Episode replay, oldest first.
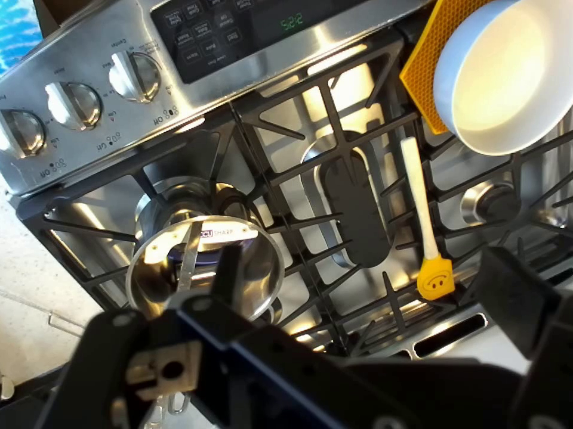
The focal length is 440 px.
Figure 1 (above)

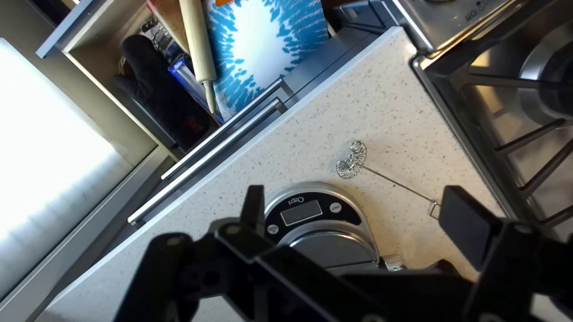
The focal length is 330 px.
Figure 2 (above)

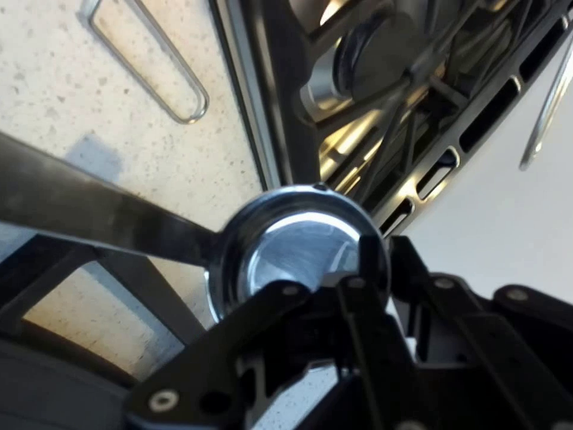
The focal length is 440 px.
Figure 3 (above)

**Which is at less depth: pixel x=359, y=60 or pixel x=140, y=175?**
pixel x=140, y=175

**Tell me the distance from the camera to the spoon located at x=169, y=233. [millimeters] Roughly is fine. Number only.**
141

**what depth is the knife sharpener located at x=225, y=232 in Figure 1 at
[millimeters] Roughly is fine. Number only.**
547

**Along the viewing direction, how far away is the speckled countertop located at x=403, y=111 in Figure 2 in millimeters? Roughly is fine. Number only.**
399

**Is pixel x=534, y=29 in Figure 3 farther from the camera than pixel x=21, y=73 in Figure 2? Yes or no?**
No.

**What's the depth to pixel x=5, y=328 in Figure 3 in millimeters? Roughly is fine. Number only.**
185

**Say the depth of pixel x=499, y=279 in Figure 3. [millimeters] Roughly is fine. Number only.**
492

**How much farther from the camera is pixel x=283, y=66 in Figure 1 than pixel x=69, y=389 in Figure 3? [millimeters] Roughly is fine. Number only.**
247

